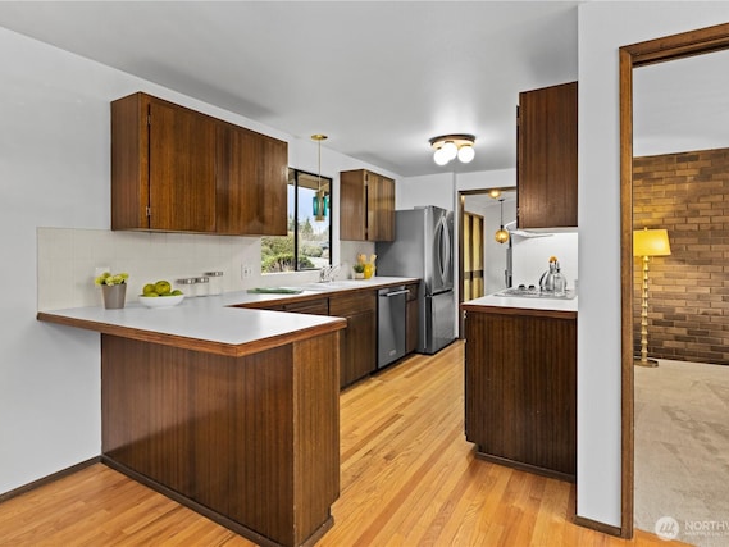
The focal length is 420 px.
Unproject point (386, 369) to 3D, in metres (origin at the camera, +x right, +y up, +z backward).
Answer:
(0.23, -1.01, -4.42)

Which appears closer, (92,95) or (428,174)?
(92,95)

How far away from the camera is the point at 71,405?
2.37 metres

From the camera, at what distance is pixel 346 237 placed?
4730 mm

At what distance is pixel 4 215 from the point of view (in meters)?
2.08

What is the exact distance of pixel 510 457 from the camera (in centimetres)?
240

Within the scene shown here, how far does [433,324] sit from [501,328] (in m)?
2.65

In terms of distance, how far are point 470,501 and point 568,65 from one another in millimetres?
2522

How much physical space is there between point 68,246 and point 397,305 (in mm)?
3055

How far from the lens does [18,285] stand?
2.14 metres

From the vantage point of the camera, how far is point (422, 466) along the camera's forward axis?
2.39m

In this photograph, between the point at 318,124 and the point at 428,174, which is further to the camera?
the point at 428,174

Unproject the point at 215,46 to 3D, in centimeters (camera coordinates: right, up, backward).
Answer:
(-81, 123, -228)

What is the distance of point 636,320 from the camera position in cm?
201

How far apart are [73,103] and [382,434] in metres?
2.74

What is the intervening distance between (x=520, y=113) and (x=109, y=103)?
243 centimetres

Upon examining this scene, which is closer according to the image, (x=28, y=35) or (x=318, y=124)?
(x=28, y=35)

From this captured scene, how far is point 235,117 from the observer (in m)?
3.38

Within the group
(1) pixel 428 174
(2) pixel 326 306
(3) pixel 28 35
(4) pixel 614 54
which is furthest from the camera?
(1) pixel 428 174

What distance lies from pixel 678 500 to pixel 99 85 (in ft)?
12.5

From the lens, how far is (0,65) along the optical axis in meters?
2.08

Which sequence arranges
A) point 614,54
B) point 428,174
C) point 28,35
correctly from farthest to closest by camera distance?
1. point 428,174
2. point 28,35
3. point 614,54

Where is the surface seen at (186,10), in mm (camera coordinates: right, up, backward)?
(-827, 1220, -1945)
